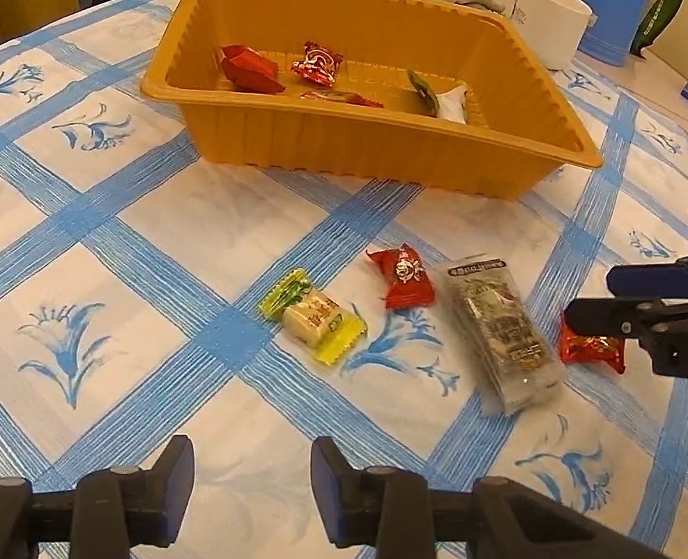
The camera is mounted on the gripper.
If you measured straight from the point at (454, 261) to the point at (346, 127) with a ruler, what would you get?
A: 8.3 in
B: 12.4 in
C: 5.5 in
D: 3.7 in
D
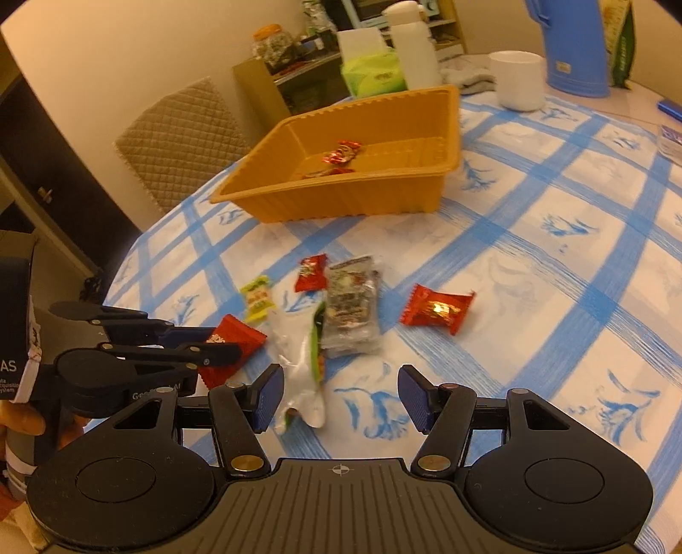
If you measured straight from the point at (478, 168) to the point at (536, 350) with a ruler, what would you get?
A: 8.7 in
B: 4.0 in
A
